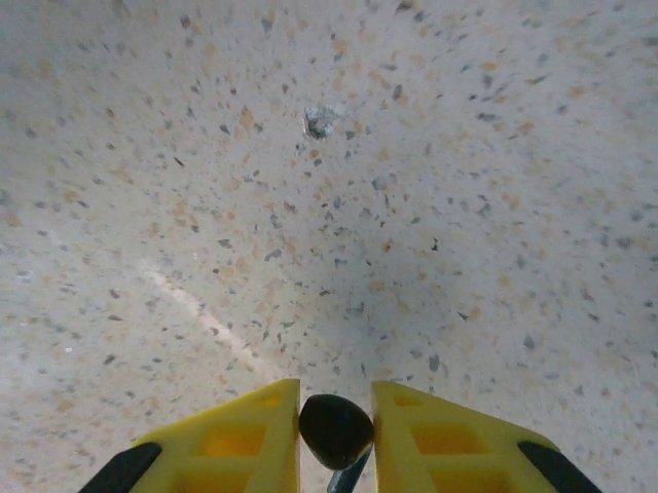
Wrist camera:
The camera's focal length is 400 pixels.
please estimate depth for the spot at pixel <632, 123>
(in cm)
Approximately 9.5 cm.

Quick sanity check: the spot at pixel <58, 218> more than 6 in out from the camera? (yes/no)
no

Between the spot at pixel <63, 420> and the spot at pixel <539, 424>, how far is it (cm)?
My estimate is 14.8 cm.

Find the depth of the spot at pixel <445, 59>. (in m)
Depth: 0.094 m.

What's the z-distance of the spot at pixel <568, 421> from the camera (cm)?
11.6 cm, roughly.

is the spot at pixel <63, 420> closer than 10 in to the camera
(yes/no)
yes

